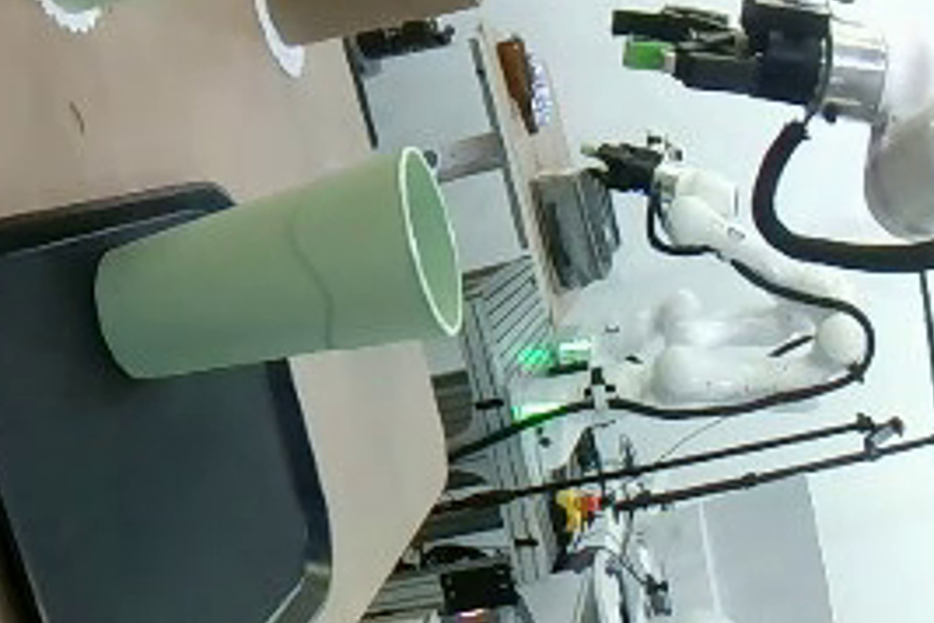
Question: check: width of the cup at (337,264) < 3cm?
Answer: nope

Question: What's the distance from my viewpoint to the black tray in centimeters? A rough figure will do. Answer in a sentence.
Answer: From where the picture was taken, the black tray is about 61cm away.

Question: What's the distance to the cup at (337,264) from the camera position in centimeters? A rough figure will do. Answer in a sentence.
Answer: From the lens, the cup at (337,264) is about 54cm away.

